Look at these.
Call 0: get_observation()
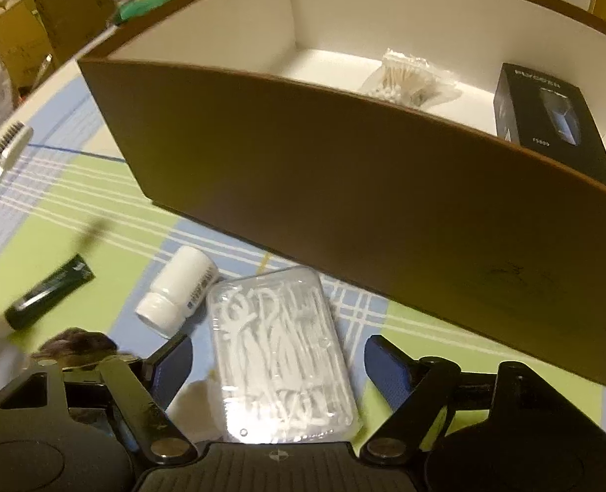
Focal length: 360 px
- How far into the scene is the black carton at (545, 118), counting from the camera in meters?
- ~0.214 metres
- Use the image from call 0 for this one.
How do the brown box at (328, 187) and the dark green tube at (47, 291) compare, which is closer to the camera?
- the brown box
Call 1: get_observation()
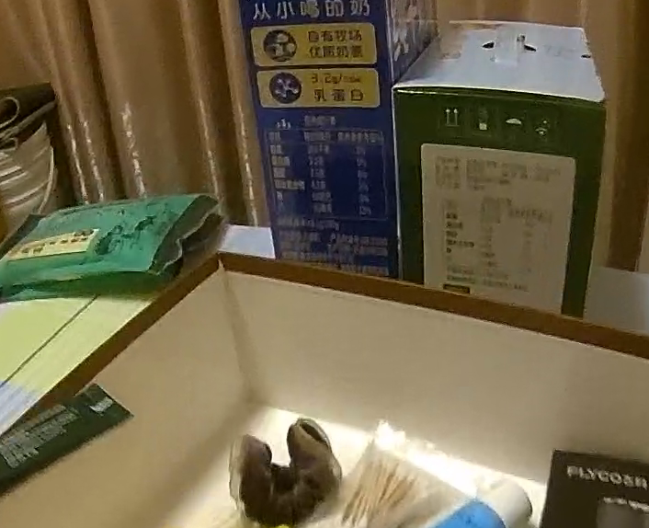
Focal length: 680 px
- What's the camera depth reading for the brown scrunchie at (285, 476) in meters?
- ~0.371 metres
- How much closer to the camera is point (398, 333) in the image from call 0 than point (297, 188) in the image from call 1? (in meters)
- 0.281 metres
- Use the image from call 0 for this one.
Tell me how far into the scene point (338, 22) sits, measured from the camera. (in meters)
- ~0.320 metres
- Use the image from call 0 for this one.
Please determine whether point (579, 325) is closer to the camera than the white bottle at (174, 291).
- yes
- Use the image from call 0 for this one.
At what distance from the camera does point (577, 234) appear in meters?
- ~0.099 metres
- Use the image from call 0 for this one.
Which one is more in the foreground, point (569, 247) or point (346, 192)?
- point (569, 247)
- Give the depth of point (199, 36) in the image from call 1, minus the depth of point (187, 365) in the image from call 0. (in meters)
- 1.366 metres
